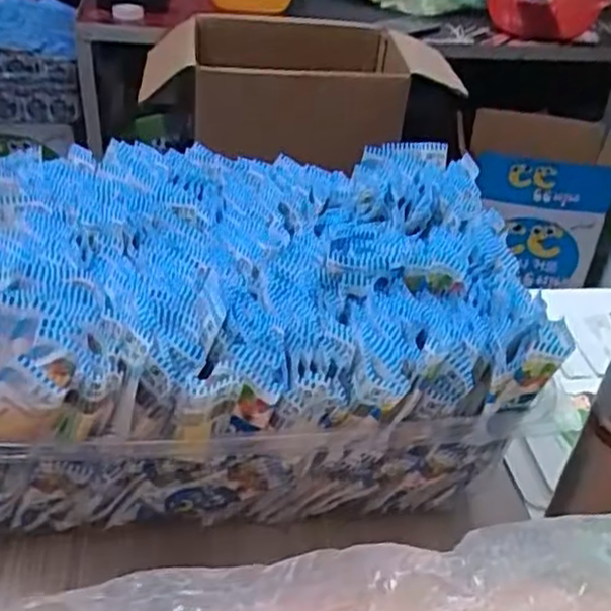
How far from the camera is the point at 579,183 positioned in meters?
1.455

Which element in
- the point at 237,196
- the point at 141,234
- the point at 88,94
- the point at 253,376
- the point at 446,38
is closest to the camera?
the point at 253,376

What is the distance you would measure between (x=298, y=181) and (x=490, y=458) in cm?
29.1

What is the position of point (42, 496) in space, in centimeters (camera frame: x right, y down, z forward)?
(-17.7, 12.9, 50.2)

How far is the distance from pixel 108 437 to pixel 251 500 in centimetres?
12.7

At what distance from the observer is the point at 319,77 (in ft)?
4.365

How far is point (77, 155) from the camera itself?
0.644m

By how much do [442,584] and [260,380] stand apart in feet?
0.607

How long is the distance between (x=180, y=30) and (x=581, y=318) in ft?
3.155

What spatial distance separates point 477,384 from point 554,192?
1.107m

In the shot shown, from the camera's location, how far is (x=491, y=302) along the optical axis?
1.744 ft

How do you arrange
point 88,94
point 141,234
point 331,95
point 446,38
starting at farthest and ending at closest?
point 88,94
point 446,38
point 331,95
point 141,234

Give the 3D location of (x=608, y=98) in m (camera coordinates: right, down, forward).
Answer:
(0.674, -0.460, 1.649)

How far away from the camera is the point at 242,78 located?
1331 mm

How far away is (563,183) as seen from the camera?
1.459 m

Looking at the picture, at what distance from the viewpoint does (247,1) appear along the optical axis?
1.607m

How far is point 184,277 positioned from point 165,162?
0.189m

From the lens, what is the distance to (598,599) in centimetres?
31.6

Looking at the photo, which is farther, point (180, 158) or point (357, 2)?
point (357, 2)

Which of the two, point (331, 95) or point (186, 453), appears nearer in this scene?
point (186, 453)

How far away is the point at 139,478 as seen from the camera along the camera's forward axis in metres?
0.500

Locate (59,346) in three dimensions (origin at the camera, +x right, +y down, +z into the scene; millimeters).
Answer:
(-140, 23, 427)

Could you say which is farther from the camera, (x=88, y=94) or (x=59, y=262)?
(x=88, y=94)
